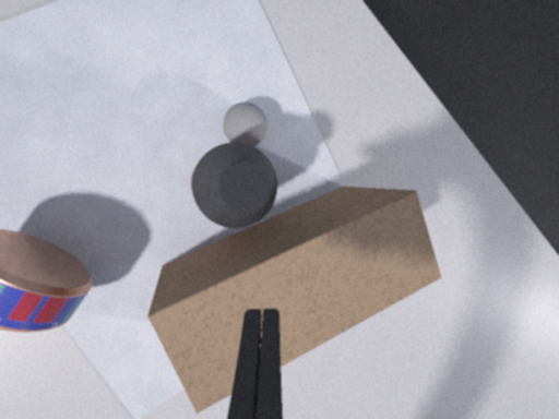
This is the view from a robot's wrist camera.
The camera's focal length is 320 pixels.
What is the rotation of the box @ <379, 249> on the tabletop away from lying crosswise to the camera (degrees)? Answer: 21°.
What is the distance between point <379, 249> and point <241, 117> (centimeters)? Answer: 15.2 centimetres.
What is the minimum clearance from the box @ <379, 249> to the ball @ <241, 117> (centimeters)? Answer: 7.1 centimetres.
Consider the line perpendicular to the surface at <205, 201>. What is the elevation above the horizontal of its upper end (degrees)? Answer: 35°.
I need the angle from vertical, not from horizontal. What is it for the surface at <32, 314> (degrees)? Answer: 55°.
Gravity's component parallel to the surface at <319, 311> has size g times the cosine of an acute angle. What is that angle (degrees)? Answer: 90°.
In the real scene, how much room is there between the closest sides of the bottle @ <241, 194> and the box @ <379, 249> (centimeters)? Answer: 1.9 centimetres.
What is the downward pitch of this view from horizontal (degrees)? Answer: 73°.
